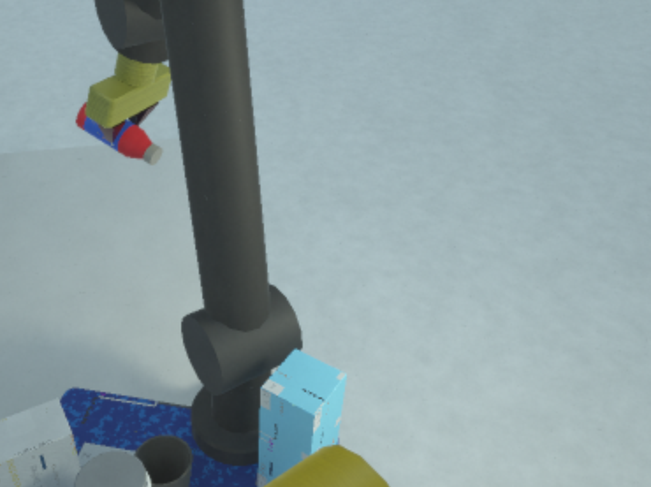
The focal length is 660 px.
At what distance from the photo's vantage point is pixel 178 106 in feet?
2.177

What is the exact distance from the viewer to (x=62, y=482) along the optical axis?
73.8 cm

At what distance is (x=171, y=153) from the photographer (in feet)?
5.040

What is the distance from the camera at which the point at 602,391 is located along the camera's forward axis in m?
1.869

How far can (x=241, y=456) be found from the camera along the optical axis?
0.863m

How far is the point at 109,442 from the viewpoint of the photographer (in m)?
0.888

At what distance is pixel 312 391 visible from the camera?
73.4cm

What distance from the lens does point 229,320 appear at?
2.523 ft
